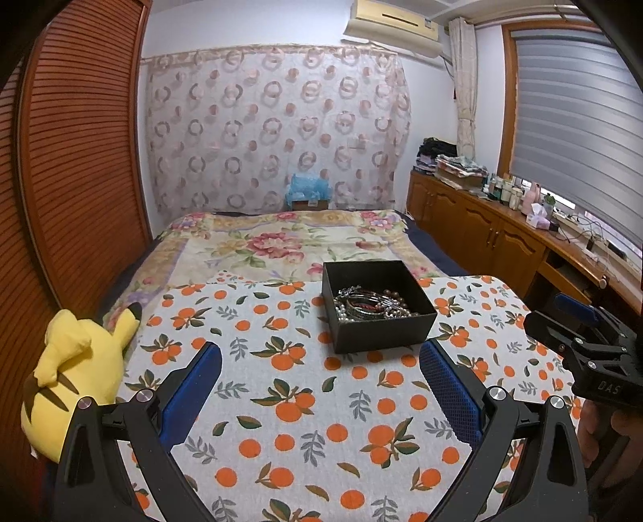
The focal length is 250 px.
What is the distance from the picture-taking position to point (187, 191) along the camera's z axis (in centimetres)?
185.5

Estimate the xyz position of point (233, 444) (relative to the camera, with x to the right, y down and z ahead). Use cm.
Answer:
(-8.6, 16.8, 18.9)

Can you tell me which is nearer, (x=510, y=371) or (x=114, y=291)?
(x=510, y=371)

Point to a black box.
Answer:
(377,317)

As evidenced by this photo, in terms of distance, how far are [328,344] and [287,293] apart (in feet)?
0.385

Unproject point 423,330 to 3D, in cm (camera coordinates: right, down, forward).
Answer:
(13.2, 7.4, 29.5)

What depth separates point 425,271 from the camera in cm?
100.9

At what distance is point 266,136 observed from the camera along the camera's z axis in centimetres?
177.4

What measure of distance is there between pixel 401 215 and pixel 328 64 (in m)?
1.424

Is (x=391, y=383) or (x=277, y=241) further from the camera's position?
(x=277, y=241)

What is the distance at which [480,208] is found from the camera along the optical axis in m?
1.364

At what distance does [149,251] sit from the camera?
0.958m

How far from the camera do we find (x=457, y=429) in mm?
66

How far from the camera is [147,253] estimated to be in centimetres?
95.0

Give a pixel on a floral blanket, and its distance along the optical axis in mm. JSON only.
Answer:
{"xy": [281, 240], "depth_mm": 1200}

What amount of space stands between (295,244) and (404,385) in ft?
3.191

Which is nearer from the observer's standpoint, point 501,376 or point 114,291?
point 501,376

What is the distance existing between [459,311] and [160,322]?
48.0cm

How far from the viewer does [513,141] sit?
1.315 m
